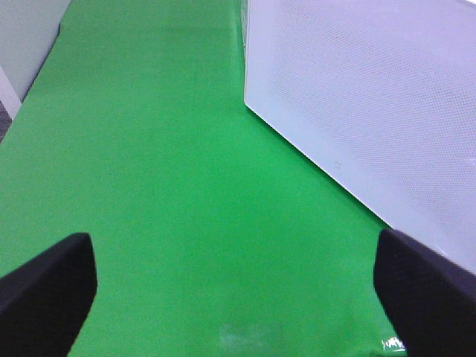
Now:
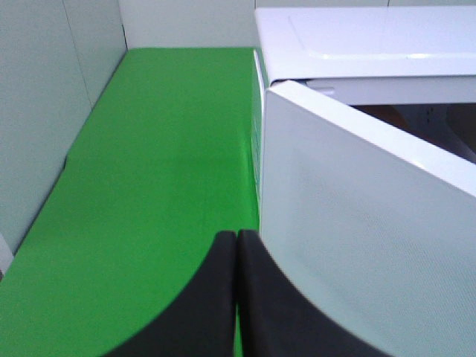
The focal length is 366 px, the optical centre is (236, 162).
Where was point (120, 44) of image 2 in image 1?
out of view
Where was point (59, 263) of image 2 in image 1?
[64, 108]
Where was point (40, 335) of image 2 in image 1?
[55, 157]
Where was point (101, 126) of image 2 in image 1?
out of view
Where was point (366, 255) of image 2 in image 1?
[332, 66]
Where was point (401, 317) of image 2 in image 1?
[356, 116]
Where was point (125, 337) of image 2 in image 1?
[129, 158]
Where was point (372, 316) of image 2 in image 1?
[334, 123]
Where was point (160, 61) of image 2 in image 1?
out of view
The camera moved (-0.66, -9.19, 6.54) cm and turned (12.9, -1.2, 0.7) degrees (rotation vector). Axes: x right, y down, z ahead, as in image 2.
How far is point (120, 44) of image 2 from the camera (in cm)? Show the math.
In image 1: out of view, so can't triangulate
Estimated depth ≈ 120.0 cm
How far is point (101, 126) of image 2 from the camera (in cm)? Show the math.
In image 1: out of view, so can't triangulate
Estimated depth ≈ 85.5 cm
